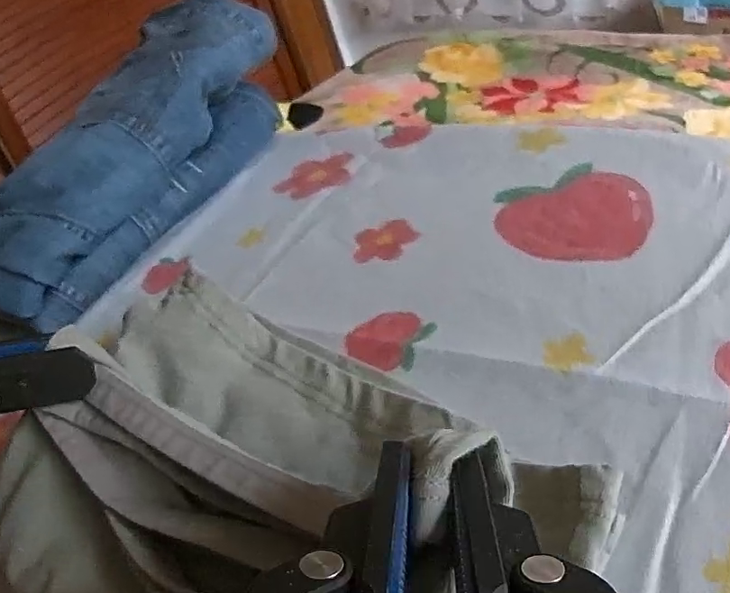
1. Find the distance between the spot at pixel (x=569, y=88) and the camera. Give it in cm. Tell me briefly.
The depth of the spot at pixel (x=569, y=88) is 98.1 cm.
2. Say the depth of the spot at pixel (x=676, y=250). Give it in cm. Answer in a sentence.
From where the picture was taken, the spot at pixel (x=676, y=250) is about 21.3 cm away.
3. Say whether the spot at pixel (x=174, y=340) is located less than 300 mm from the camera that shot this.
Yes
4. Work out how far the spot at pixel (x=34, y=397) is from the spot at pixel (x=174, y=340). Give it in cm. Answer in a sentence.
The actual distance between the spot at pixel (x=34, y=397) and the spot at pixel (x=174, y=340) is close to 8.0 cm.
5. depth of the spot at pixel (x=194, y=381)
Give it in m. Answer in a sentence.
From the viewpoint of this photo, the spot at pixel (x=194, y=381) is 0.222 m away.
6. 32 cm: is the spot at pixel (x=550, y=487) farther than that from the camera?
No
